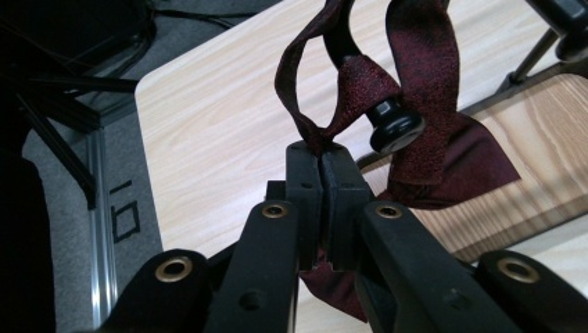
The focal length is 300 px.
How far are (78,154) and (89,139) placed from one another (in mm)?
73

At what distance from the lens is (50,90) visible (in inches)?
41.11

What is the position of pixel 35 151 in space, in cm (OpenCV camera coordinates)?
(-109.8, -6.3, 126.7)

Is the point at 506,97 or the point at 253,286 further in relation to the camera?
the point at 506,97

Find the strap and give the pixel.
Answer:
(416, 77)

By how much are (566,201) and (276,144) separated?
0.746 feet

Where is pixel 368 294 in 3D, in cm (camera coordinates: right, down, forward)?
(1.8, 3.2, 7.5)

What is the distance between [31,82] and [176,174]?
1.03 metres

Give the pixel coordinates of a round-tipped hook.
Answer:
(395, 126)

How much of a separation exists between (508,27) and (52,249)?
1.42 m

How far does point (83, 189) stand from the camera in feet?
3.58

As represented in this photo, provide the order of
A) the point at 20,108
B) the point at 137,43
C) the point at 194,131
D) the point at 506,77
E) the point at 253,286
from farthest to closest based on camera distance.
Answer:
the point at 137,43, the point at 20,108, the point at 194,131, the point at 506,77, the point at 253,286

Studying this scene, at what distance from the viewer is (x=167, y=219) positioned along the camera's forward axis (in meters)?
0.30

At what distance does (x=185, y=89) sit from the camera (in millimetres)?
348

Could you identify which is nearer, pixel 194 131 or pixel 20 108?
pixel 194 131

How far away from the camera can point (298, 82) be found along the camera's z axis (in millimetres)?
309

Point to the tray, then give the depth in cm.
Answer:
[548,139], 22.1 cm

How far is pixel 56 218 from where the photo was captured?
1.13 m

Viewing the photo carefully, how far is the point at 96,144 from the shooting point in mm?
1191

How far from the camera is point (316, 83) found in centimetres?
30.4
